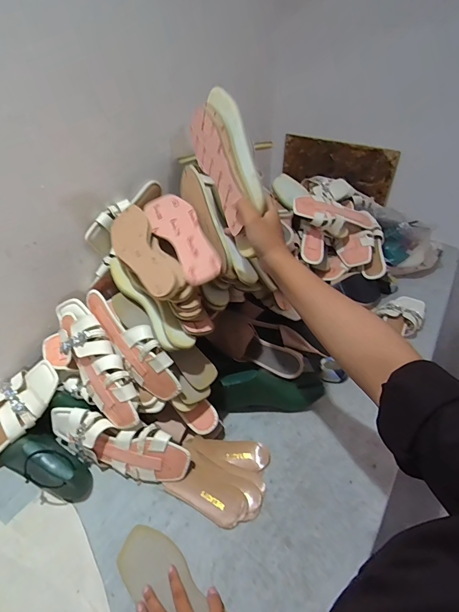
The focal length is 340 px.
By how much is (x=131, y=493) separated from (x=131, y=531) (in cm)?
6.1

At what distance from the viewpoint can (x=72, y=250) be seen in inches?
26.80

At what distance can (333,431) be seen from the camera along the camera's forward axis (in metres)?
0.672

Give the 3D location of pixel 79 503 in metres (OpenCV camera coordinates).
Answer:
(-0.264, 0.346, 0.597)

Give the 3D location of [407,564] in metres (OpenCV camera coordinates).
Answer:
(0.133, 0.193, 0.254)

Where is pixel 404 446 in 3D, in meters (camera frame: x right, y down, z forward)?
(0.169, 0.137, 0.330)

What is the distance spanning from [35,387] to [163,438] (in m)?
0.265

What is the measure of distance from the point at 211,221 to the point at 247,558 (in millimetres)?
542

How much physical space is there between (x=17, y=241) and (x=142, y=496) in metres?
0.495

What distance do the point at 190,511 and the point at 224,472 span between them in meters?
0.084

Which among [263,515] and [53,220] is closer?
[263,515]

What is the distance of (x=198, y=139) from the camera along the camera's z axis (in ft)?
1.827

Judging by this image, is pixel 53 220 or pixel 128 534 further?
pixel 53 220

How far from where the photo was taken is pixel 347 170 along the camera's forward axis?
108.0 cm

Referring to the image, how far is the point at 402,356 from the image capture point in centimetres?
37.6

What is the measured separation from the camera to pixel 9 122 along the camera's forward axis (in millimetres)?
532

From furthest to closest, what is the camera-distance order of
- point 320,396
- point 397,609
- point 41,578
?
point 320,396 → point 41,578 → point 397,609

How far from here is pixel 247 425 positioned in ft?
2.269

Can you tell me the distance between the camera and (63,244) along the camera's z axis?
660 millimetres

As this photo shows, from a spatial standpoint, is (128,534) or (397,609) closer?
(397,609)

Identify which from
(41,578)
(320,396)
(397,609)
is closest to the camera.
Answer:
(397,609)

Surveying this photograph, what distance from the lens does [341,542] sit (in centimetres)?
53.1

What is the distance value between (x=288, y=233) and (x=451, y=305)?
0.769m
